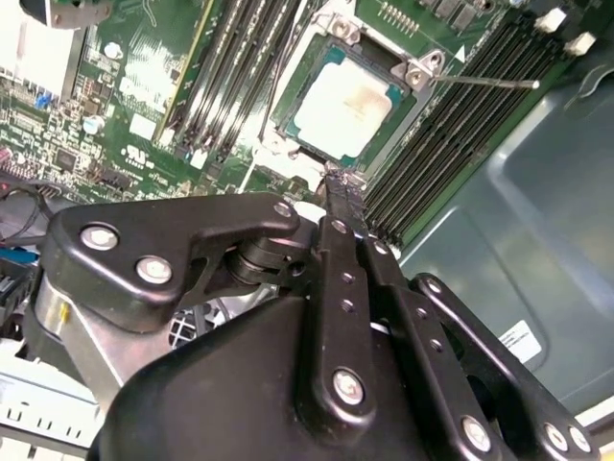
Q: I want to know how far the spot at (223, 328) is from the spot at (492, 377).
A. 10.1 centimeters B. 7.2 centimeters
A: B
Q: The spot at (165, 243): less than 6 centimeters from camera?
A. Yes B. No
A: B
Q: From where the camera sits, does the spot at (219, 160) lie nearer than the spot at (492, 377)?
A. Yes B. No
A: B
